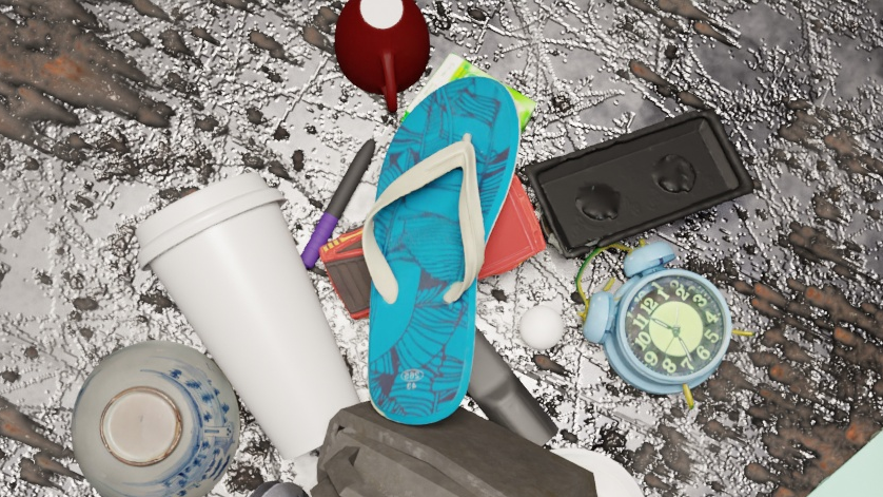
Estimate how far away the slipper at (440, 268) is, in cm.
75.8
